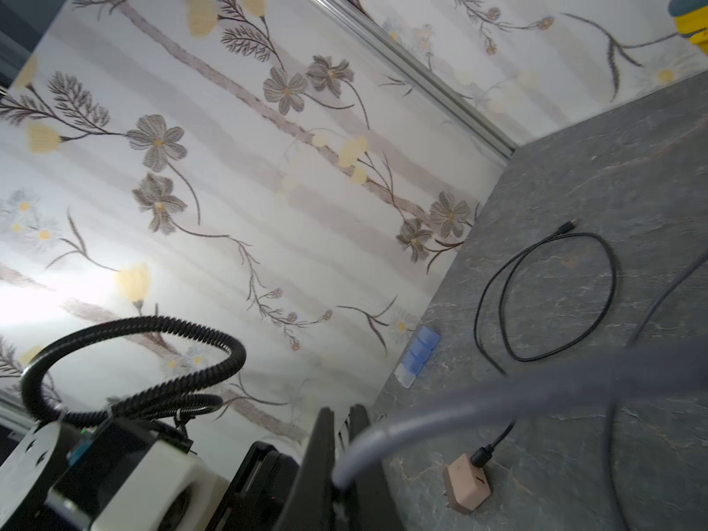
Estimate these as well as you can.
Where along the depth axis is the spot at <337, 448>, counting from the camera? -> Its depth is about 69.0 cm.
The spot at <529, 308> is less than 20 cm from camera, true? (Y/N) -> N
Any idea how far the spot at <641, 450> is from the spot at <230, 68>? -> The distance is about 81.7 cm.
